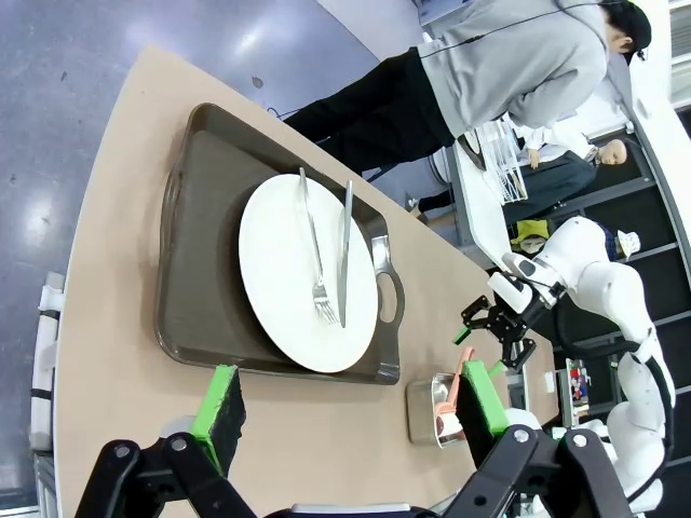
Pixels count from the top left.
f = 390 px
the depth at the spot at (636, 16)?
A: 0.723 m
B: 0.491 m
A

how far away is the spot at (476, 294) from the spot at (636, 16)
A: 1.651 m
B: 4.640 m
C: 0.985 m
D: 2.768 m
C

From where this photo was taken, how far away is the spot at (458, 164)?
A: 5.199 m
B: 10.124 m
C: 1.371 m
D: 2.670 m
C

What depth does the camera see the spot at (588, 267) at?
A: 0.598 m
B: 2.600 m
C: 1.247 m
A

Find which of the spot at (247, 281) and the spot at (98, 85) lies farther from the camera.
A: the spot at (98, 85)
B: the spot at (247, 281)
A

